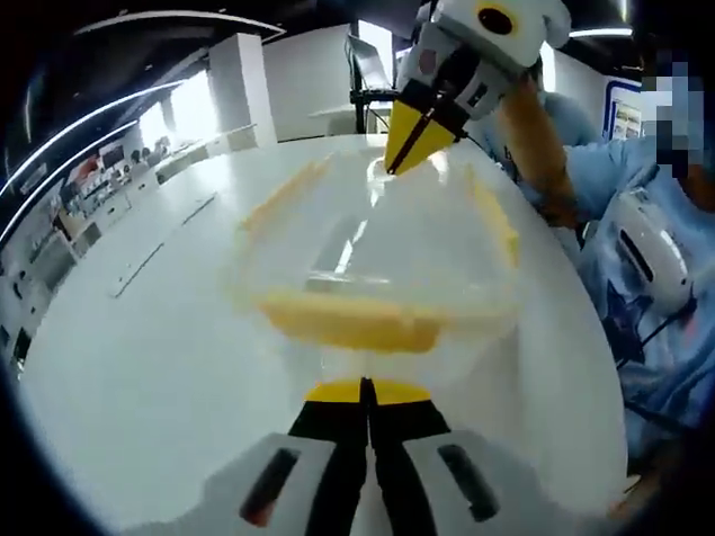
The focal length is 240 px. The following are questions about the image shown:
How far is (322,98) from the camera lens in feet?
11.854

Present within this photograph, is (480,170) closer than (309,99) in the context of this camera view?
Yes

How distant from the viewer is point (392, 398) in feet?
0.258

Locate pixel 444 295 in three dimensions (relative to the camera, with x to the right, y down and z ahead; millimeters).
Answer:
(66, 21, 174)

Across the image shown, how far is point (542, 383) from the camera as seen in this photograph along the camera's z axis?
10.6 centimetres

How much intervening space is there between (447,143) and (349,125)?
7.912 ft

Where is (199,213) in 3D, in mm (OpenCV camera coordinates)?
(-289, -98, 358)

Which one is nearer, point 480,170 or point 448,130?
point 448,130

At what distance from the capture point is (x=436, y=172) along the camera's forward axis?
0.370 metres

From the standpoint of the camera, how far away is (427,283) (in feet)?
0.608

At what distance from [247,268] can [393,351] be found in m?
0.163

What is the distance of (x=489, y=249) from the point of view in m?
0.209

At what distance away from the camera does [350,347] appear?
149mm

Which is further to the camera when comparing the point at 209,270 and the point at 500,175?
the point at 500,175

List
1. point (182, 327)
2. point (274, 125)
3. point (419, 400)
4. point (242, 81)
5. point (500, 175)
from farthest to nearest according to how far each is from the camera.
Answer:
point (274, 125) > point (242, 81) > point (500, 175) > point (182, 327) > point (419, 400)

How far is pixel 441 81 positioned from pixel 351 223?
0.175m

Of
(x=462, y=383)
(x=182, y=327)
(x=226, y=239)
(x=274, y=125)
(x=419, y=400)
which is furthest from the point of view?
(x=274, y=125)

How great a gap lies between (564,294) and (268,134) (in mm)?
4681

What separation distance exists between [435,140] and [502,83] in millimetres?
81

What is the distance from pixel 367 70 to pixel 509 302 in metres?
0.922

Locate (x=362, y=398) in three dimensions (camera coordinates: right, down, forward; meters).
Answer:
(0.001, 0.051, 0.084)

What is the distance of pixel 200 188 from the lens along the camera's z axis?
1.608 feet

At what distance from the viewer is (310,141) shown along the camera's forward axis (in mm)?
695
